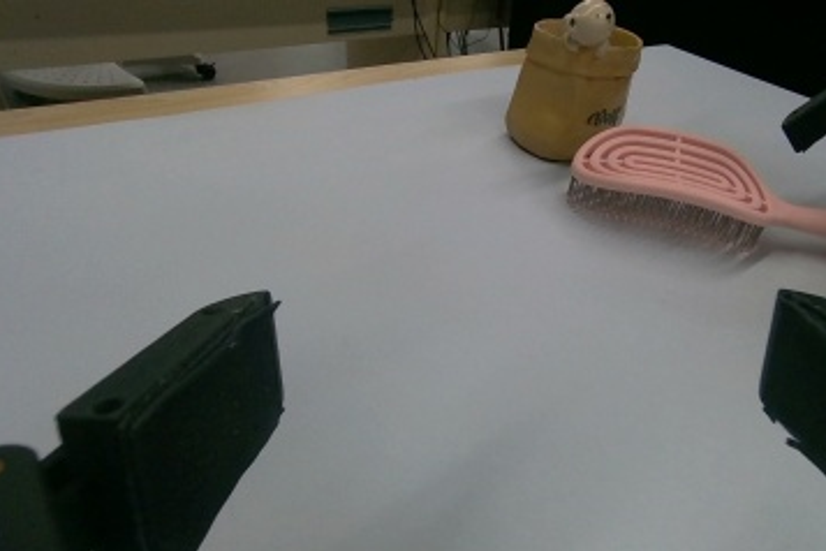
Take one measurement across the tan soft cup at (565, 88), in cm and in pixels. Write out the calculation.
Physical size ≈ 7.2 cm
Edges: (521, 74), (622, 106)
Size in the image = sqrt((622 - 521)^2 + (106 - 74)^2) = 106 px
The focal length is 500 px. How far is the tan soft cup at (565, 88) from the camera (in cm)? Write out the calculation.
Depth = focal length * physical size / size in the image = 500 * 7.2 / 106 = 34.0 cm
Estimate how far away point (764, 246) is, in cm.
30.2
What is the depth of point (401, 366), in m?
0.198
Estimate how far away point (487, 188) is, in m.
0.314
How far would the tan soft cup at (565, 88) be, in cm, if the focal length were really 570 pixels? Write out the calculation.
Depth = focal length * physical size / size in the image = 570 * 7.2 / 106 = 38.7 cm
